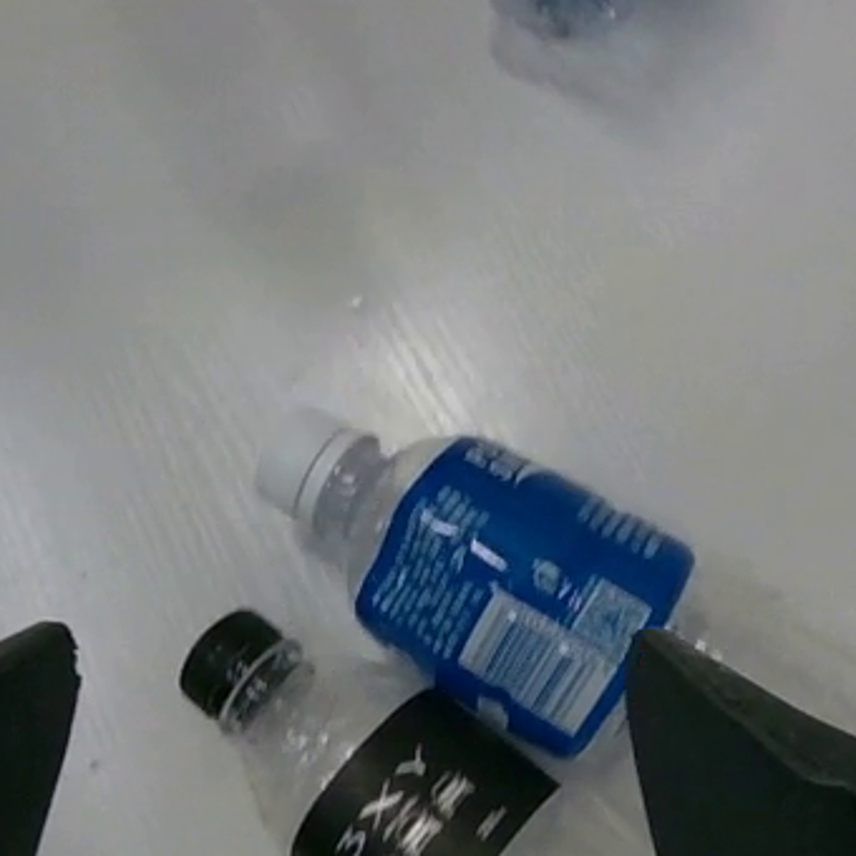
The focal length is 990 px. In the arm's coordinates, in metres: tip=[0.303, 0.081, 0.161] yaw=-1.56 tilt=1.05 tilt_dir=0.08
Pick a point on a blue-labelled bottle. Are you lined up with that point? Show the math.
Blue-labelled bottle: pixel (509, 580)
Spot straight below the gripper: (420, 669)
Offset right in the picture ~ 0.024 m
Offset up in the picture ~ 0.021 m
Picture right, in the arm's axes = (cos(yaw), sin(yaw)) = (cos(-1.56), sin(-1.56)) = (0.011, -1.000)
Picture up, in the arm's axes = (-sin(yaw), cos(yaw)) = (1.000, 0.011)
Move = offset right * picture right + offset up * picture up = 0.024 * (0.011, -1.000) + 0.021 * (1.000, 0.011) = (0.021, -0.024) m
New position = tip + move = (0.303, 0.081) + (0.021, -0.024) = (0.324, 0.057) m
Length of the move = sqrt(0.021**2 + (-0.024)**2) = 0.032 m
Lined up (within 0.02 m)? 0.032 >= 0.02, so no
